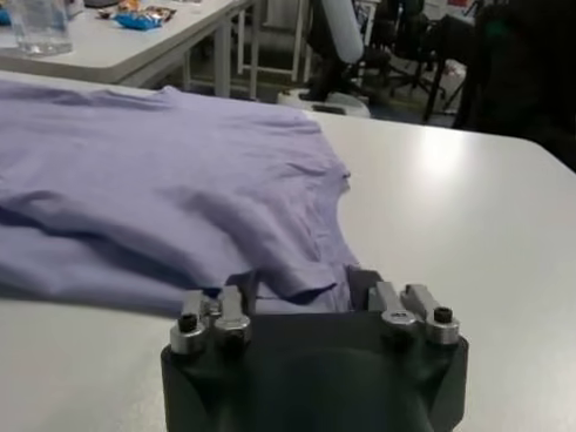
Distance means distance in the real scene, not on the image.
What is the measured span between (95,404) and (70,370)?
23mm

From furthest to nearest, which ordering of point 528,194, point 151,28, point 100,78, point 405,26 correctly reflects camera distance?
point 405,26, point 151,28, point 100,78, point 528,194

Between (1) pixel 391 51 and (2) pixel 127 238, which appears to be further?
(1) pixel 391 51

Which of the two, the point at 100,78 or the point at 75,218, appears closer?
the point at 75,218

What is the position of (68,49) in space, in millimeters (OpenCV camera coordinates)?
(-327, -248, 606)

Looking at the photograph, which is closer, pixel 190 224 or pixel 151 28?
pixel 190 224

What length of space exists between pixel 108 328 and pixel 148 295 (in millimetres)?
25

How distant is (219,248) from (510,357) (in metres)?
0.179

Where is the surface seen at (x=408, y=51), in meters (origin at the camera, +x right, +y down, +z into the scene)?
(1.073, -1.458, 3.379)

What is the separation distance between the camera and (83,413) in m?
0.160

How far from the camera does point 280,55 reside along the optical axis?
13.500ft

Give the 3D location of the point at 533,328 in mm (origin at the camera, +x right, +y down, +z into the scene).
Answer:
(143, 65, 215)

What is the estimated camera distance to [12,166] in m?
0.314

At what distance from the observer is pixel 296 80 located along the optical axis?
3542 millimetres

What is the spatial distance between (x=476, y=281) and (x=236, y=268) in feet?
0.511

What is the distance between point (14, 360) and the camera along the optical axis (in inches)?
7.05

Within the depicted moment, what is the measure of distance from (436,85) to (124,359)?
3099 millimetres

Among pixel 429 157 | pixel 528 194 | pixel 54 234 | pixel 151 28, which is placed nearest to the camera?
pixel 54 234

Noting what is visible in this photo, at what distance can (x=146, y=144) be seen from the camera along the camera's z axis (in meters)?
0.368

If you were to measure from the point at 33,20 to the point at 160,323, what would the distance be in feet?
1.829

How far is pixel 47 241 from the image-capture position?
246mm

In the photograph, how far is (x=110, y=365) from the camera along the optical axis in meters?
0.179

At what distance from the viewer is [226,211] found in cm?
28.0
